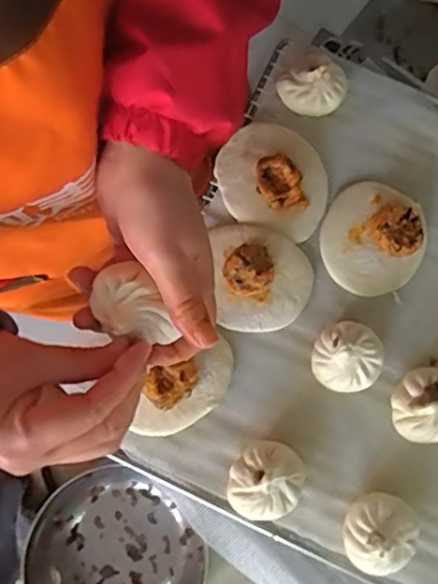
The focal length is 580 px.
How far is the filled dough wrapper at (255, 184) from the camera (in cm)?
49.0
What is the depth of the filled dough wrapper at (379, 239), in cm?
48.1
